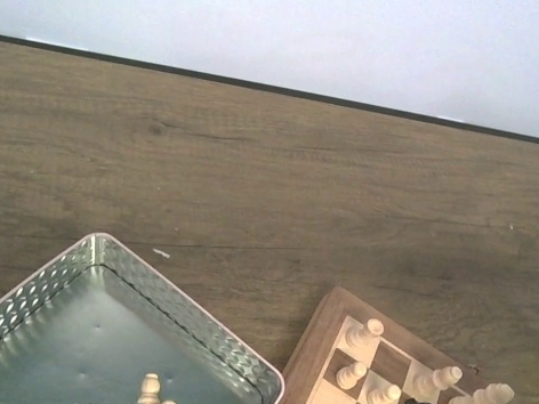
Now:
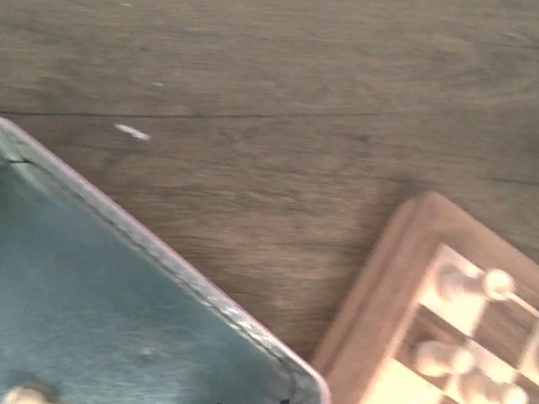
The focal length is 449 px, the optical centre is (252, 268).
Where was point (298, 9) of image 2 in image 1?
[254, 193]
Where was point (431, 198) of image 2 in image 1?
[337, 289]
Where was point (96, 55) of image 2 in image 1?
[141, 212]
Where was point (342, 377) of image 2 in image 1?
[292, 388]
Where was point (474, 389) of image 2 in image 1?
[375, 399]
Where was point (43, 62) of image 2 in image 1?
[111, 215]
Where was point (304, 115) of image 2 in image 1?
[260, 248]
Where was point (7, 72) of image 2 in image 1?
[91, 219]
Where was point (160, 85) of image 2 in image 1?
[177, 229]
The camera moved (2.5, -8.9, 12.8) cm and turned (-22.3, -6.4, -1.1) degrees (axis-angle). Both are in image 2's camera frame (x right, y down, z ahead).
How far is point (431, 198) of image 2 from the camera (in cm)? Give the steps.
In image 1: (337, 289)
Lens distortion: small
Without the rotation = (337, 289) rotated by (22.3, 6.4, 1.1) degrees = (399, 108)
Shift in y = 108 − 198 = -90 px
Pixels from centre = 108 − 268 = -160 px
Depth = (focal length × move down − pixels from centre × move ahead) ÷ shift = (449 × (-8.9) − (-160) × 12.8) ÷ (-90) = (-3996.1 − (-2048)) ÷ (-90) = -1948.1 ÷ (-90) = 21.6 cm
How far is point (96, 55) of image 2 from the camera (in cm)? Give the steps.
In image 1: (141, 212)
Lens distortion: small
Without the rotation = (141, 212) rotated by (22.3, 6.4, 1.1) degrees = (185, 16)
Shift in x = 185 − 96 = 89 px
Pixels from centre = 185 − 252 = -67 px
Depth = (focal length × move right − pixels from centre × move ahead) ÷ shift = (449 × 2.5 − (-67) × 12.8) ÷ 89 = (1122.5 − (-857.6)) ÷ 89 = 1980.1 ÷ 89 = 22.2 cm
